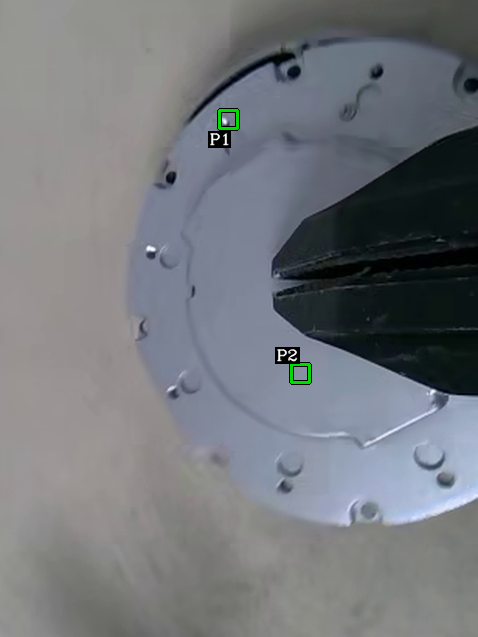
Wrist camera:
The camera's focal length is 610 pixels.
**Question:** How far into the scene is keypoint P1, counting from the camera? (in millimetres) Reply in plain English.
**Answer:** The depth is 118 mm.

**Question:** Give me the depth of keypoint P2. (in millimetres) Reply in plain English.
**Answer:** It's 114 mm away.

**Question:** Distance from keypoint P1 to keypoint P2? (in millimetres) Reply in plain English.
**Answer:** Best guess: 50 mm.

